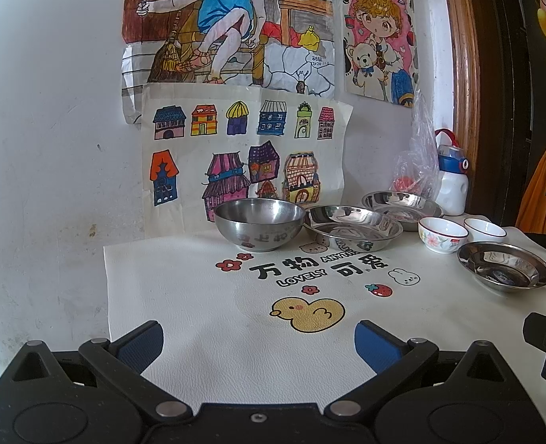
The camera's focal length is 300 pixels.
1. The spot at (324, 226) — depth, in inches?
17.6 inches
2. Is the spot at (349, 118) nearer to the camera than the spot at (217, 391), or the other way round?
the spot at (217, 391)
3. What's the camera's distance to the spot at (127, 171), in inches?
15.3 inches
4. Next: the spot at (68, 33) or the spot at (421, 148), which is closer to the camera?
the spot at (68, 33)
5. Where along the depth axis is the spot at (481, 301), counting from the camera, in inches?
11.1 inches
